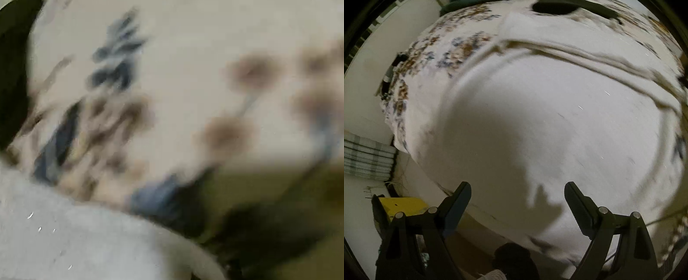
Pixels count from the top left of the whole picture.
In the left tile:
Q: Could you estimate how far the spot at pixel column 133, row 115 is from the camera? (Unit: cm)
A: 17.2
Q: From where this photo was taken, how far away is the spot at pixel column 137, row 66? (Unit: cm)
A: 17.7
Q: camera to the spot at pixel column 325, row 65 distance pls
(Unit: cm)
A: 11.3
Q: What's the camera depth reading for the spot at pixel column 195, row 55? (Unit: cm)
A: 15.3
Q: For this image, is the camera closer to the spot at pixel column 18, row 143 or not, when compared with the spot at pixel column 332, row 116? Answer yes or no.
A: no
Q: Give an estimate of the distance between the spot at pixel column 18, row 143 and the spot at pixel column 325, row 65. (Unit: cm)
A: 29.1
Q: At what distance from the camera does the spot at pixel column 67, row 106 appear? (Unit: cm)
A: 21.5
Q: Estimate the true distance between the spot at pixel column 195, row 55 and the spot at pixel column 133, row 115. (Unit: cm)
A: 5.4
